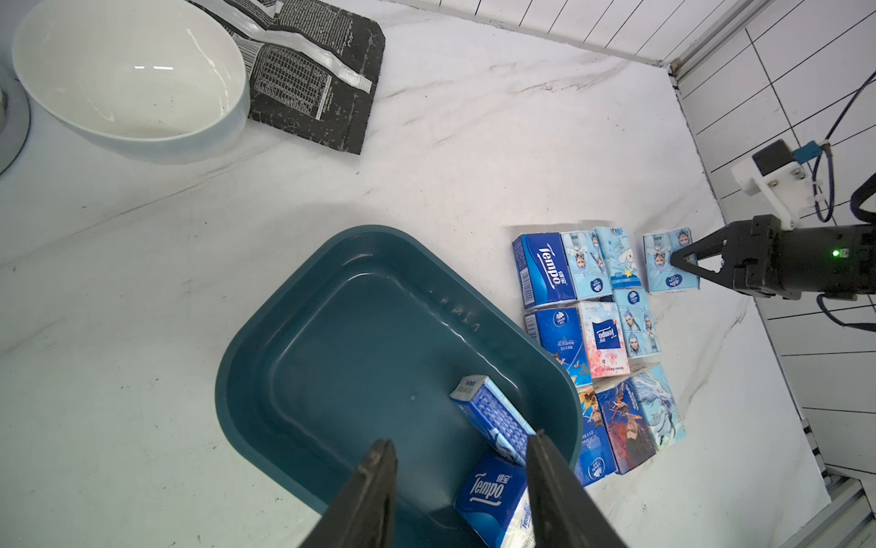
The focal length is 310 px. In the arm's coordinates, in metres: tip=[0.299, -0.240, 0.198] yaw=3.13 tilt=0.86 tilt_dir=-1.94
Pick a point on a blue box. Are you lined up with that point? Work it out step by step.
Blue box: at (539, 255)
Going straight down, the gripper lands at: (371, 408)
Offset right in the picture ≈ 0.156 m
Offset up in the picture ≈ 0.136 m
Picture right, in the arm's axes = (cos(yaw), sin(yaw)) = (cos(3.13), sin(3.13)) = (-1.000, 0.012)
Picture up, in the arm's axes = (-sin(yaw), cos(yaw)) = (-0.012, -1.000)
Move = offset right * picture right + offset up * picture up = 0.156 * (-1.000, 0.012) + 0.136 * (-0.012, -1.000) = (-0.158, -0.134) m
Target = tip + move = (0.299, -0.240) + (-0.158, -0.134) = (0.141, -0.374) m
Distance to move = sqrt((-0.158)^2 + (-0.134)^2) = 0.207 m
Lined up (within 0.02 m)? 0.207 >= 0.02, so no
